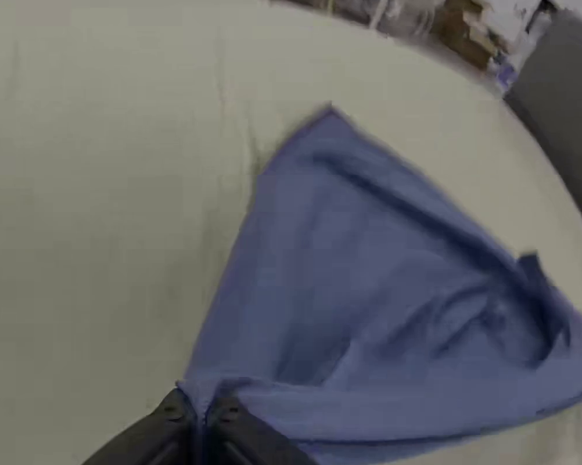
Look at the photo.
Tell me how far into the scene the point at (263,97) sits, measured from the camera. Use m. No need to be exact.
Roughly 0.45 meters from the viewpoint.
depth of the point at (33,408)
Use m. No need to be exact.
About 0.15 meters.
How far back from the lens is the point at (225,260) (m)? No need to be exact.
I'd say 0.27 meters.
